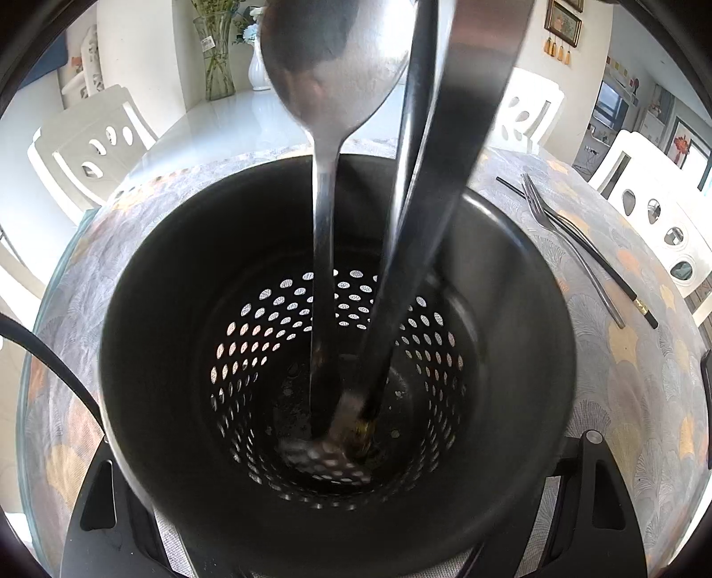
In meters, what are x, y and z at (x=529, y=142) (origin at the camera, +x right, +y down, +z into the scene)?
(0.370, -0.324, 0.418)

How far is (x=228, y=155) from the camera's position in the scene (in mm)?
265

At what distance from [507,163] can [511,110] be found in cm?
50.1

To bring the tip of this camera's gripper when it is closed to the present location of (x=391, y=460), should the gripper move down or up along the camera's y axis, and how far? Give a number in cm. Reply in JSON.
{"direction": "down", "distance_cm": 3.0}

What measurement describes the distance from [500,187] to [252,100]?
56.8 centimetres

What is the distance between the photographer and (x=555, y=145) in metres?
0.47

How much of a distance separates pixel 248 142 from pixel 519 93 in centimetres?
72.4

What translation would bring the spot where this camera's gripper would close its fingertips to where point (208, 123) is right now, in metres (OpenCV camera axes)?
(-0.272, -0.361, 0.255)

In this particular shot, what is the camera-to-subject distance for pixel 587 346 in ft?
0.42

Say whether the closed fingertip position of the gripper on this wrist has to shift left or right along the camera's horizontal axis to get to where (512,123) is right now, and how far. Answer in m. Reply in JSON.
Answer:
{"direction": "right", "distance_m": 0.438}

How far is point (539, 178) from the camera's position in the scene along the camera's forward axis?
0.27m

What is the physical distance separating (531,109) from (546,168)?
0.39 metres

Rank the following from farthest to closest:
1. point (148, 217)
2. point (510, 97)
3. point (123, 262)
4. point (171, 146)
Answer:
point (510, 97) → point (171, 146) → point (148, 217) → point (123, 262)

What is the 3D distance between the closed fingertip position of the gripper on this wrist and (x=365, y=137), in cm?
28.3

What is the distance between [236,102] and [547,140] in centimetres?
76.7

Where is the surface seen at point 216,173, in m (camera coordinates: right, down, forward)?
(-0.136, -0.122, 0.227)

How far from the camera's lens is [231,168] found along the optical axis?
9.16 inches

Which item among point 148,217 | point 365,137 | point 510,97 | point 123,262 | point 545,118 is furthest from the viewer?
point 510,97

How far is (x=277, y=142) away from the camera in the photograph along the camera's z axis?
28.6cm

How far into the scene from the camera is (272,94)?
20.28 inches

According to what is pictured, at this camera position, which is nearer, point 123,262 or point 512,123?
point 123,262

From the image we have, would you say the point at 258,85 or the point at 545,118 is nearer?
the point at 545,118

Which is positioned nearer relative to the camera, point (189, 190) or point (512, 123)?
point (189, 190)

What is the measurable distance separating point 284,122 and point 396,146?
200 mm

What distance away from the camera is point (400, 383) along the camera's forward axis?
0.11 m

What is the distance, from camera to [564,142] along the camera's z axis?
1.513 ft

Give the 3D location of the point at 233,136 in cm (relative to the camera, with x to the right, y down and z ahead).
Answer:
(-17.1, -23.0, 31.6)
